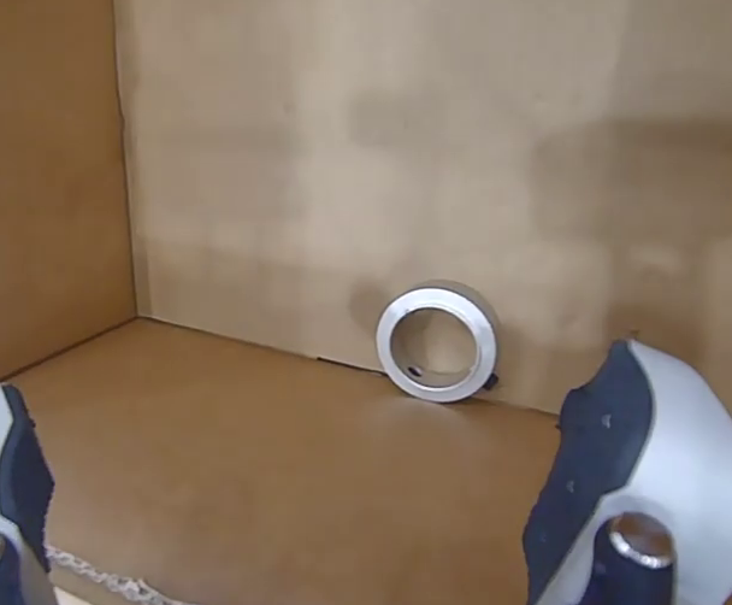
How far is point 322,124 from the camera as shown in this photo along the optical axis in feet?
0.784

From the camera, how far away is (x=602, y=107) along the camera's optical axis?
204 millimetres

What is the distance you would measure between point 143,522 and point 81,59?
0.198 metres

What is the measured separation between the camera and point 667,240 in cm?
20.8

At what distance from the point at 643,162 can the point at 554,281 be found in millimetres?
50

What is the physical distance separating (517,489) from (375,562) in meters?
0.063

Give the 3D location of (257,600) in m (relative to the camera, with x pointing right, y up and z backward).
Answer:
(-0.029, -0.077, -0.140)

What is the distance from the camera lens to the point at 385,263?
0.246 meters

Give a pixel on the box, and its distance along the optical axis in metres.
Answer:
(478, 21), 0.209 metres

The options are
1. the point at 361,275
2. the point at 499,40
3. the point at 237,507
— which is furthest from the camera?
the point at 361,275

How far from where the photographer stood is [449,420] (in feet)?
0.764

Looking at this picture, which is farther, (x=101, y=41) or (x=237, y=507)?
(x=101, y=41)

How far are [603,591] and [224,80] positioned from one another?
0.240 meters

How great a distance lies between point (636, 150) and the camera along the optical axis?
204 millimetres

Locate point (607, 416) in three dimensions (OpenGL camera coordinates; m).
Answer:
(0.039, -0.019, -0.095)

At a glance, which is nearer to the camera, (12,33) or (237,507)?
(237,507)

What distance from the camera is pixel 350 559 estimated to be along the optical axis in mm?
158

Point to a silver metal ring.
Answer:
(438,344)

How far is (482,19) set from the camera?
8.20 inches
